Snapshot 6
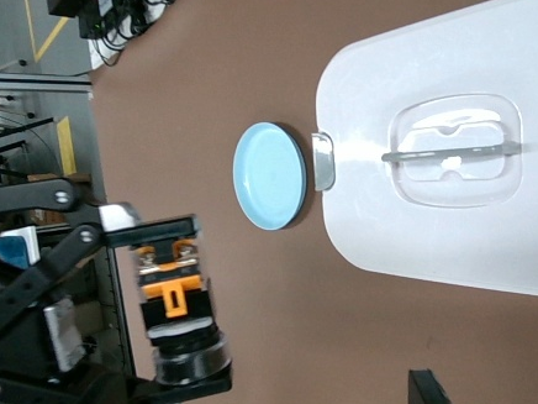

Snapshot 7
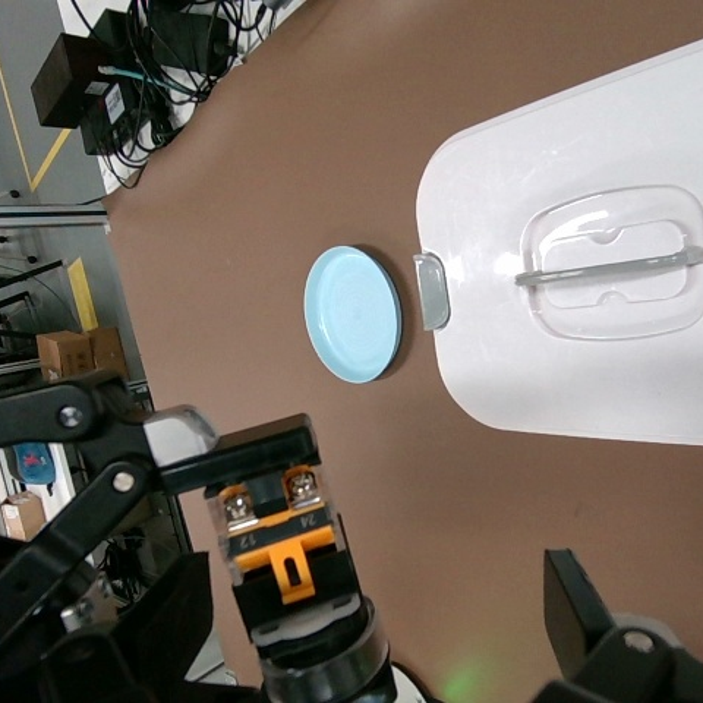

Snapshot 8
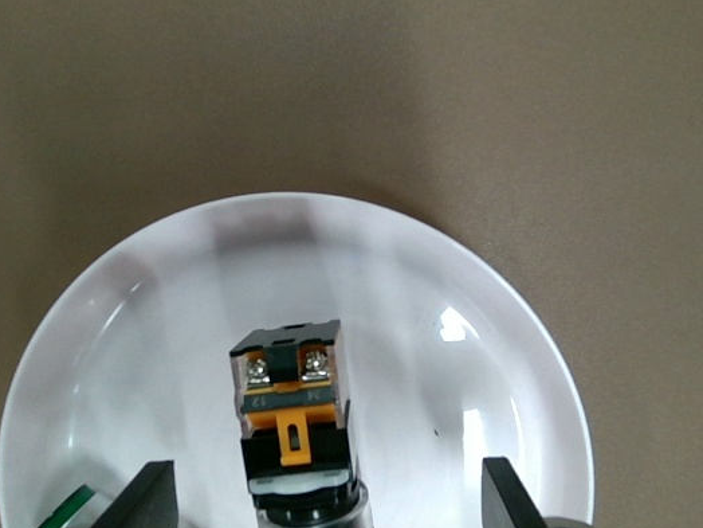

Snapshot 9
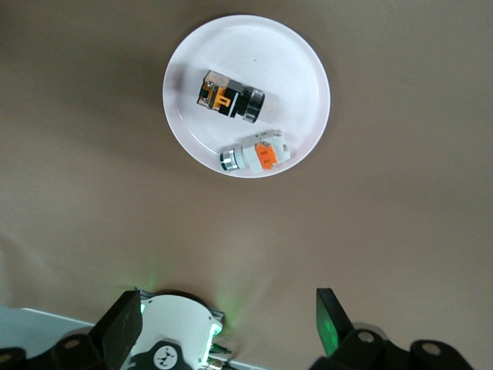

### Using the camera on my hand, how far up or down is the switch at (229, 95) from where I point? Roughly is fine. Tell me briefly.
Roughly 134 millimeters up.

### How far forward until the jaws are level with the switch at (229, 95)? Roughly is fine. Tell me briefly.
Estimated 157 millimeters.

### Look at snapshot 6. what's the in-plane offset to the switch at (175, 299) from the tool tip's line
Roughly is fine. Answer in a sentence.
Move 33 millimeters left and 25 millimeters up to align with the switch at (175, 299).

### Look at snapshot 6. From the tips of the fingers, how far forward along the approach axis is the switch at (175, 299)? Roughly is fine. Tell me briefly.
About 11 millimeters, forward only.

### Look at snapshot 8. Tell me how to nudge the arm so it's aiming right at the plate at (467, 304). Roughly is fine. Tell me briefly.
44 millimeters right and 52 millimeters up, then it's aligned.

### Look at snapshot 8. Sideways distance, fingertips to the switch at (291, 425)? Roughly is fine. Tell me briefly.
8 millimeters left or so.

